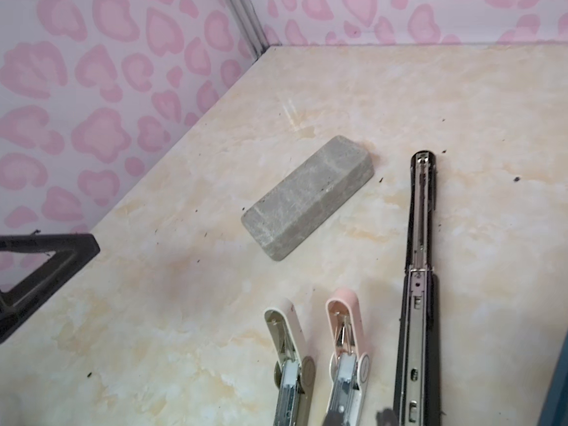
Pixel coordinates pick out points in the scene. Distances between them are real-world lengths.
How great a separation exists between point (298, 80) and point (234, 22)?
269 mm

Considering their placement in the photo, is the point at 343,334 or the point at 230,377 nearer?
the point at 343,334

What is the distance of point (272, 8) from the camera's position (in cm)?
74.3

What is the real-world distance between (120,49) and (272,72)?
0.841ft

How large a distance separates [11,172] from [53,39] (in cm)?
20.2

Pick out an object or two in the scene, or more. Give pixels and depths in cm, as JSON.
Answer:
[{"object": "open black stapler", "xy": [418, 304], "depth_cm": 25.6}]

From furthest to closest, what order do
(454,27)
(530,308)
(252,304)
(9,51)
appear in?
(9,51) > (454,27) > (252,304) > (530,308)

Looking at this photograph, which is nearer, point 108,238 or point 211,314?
point 211,314

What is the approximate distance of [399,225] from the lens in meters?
0.337

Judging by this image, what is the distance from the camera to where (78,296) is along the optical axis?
512mm

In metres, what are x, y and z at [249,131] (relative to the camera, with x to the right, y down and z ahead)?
(-0.049, -0.124, 0.587)

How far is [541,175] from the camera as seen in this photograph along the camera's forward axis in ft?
0.960

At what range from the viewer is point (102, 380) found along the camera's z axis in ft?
1.307

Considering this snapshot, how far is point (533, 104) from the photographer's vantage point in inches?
13.79

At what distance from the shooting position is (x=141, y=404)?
0.354 m

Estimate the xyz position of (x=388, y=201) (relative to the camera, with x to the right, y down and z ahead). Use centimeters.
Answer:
(12.1, -1.2, 36.4)

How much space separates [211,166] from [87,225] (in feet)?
0.922

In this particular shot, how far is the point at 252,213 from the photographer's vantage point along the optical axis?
1.316 feet
